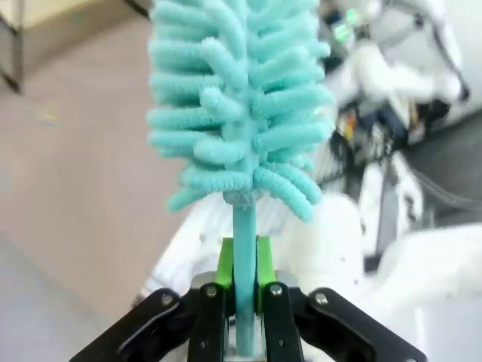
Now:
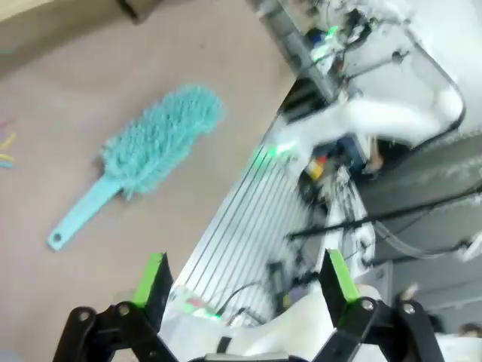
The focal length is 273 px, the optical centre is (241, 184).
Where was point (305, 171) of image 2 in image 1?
[337, 132]
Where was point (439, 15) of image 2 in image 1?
out of view
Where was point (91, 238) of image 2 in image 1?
[119, 172]
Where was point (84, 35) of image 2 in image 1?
[105, 28]
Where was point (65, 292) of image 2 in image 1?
[95, 215]
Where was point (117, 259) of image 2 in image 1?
[142, 189]
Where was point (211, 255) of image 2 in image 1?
hidden
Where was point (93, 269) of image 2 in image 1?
[120, 197]
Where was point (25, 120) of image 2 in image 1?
[64, 91]
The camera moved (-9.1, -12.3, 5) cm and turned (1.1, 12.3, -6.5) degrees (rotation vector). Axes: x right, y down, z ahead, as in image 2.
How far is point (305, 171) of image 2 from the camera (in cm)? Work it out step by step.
Same point in image 1: (337, 132)
Lens distortion: too large to triangulate
Estimated depth ~ 119.0 cm
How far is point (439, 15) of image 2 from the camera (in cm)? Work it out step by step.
Same point in image 1: out of view, so can't triangulate
Estimated depth ~ 201.1 cm
